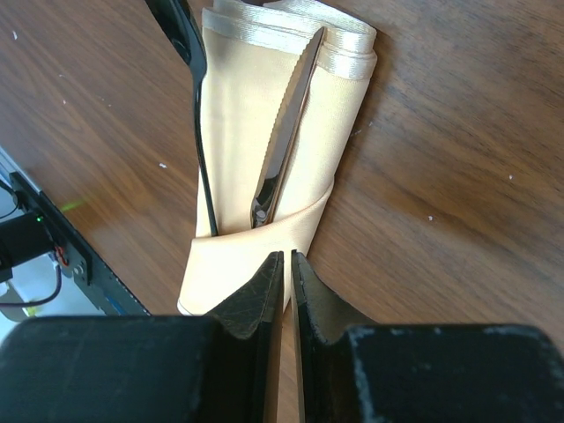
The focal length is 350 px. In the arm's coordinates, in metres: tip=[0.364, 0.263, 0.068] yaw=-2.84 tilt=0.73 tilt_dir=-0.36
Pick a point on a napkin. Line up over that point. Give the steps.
Napkin: at (256, 43)
Where the gripper would land: (345, 213)
Gap right in the picture: about -0.042 m
Gap up in the picture: about 0.083 m
Picture right, in the arm's axes = (cos(yaw), sin(yaw)) = (cos(-2.84), sin(-2.84)) = (-0.955, -0.297)
Picture up, in the arm's axes = (-sin(yaw), cos(yaw)) = (0.297, -0.955)
Move = gap right * picture right + gap up * picture up = -0.042 * (-0.955, -0.297) + 0.083 * (0.297, -0.955) = (0.065, -0.067) m
Target = tip + move = (0.364, 0.263) + (0.065, -0.067) = (0.429, 0.196) m
Length of the move = sqrt(0.065^2 + (-0.067)^2) = 0.093 m
Lined up to begin with (within 0.02 m)? 0.093 >= 0.02, so no
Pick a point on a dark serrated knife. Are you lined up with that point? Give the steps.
Dark serrated knife: at (286, 123)
Where the gripper would land: (345, 213)
Gap right in the picture: about -0.029 m
Gap up in the picture: about 0.047 m
Picture right, in the arm's axes = (cos(yaw), sin(yaw)) = (cos(-2.84), sin(-2.84)) = (-0.955, -0.297)
Picture up, in the arm's axes = (-sin(yaw), cos(yaw)) = (0.297, -0.955)
Move = gap right * picture right + gap up * picture up = -0.029 * (-0.955, -0.297) + 0.047 * (0.297, -0.955) = (0.042, -0.036) m
Target = tip + move = (0.364, 0.263) + (0.042, -0.036) = (0.406, 0.227) m
Length of the move = sqrt(0.042^2 + (-0.036)^2) = 0.055 m
Lined up (within 0.02 m)? 0.055 >= 0.02, so no
